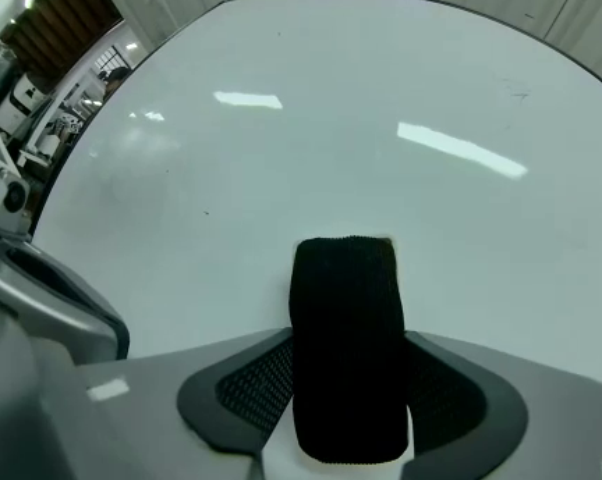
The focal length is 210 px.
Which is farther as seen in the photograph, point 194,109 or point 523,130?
point 194,109

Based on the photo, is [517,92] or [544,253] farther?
[517,92]

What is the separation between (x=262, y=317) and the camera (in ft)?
0.435

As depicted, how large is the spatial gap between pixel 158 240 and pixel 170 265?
0.029 m

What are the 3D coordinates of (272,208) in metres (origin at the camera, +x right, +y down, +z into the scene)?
(-0.020, -0.022, 0.150)

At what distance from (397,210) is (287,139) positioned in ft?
0.340

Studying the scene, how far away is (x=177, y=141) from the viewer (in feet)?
0.663

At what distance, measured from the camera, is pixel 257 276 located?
140 millimetres

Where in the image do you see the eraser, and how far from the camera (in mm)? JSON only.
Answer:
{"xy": [349, 352], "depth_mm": 86}

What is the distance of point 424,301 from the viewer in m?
0.107

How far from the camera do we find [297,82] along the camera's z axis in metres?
0.181

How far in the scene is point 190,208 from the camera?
0.172m

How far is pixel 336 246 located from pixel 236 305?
0.273 ft

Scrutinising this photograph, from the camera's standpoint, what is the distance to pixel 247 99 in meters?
0.191

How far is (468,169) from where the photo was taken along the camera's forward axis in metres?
0.115

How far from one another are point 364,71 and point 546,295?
0.252 m

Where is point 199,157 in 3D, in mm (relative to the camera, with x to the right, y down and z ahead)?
(-94, -73, 185)

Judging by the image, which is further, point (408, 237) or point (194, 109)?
point (194, 109)
